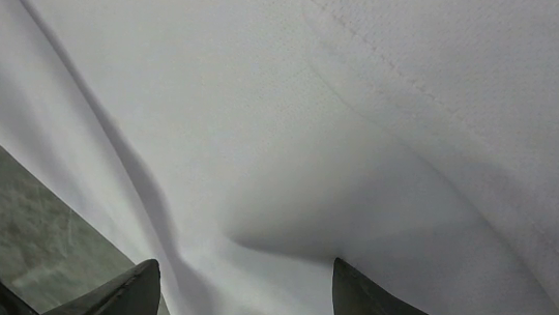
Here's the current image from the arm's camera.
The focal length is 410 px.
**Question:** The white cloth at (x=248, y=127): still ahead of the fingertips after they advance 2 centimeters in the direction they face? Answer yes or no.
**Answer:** Yes

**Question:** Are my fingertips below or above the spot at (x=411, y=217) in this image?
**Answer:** Below

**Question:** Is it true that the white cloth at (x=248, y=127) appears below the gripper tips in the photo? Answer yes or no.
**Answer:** No

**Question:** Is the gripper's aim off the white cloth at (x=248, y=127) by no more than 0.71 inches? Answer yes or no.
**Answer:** No

